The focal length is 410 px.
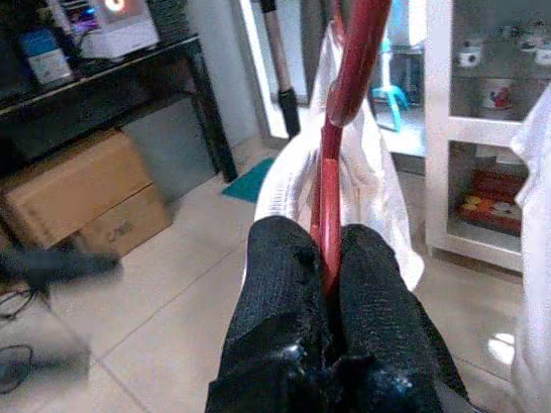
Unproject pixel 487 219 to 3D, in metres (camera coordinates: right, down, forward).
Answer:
(0.589, 0.036, 1.121)

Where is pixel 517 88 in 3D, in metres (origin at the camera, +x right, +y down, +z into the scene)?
(0.532, -0.260, 0.881)

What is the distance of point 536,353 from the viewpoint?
654 mm

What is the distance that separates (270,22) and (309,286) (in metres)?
0.569

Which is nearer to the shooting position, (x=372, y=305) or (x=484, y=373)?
(x=372, y=305)

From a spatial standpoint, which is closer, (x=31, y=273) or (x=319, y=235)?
(x=319, y=235)

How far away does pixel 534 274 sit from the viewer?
1.976 feet

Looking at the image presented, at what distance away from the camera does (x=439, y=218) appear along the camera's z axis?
1.152 meters

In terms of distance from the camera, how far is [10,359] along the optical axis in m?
0.205

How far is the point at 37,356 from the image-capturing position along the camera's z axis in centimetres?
21.2

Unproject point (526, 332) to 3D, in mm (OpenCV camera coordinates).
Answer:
(406, 204, 655)

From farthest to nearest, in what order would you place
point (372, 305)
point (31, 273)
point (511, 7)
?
point (511, 7), point (31, 273), point (372, 305)

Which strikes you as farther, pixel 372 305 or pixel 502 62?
pixel 502 62

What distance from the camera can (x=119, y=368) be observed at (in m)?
1.227

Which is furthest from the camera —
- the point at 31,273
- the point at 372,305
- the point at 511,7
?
the point at 511,7

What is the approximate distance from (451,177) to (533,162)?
1.702 ft

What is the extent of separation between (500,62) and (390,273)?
98.3cm

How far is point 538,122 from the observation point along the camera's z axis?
532mm

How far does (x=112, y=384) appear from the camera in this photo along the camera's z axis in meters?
1.184

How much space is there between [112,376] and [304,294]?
1326 millimetres

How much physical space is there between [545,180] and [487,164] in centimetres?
49.4

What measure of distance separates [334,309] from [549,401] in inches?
30.98

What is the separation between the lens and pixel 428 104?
96.7cm
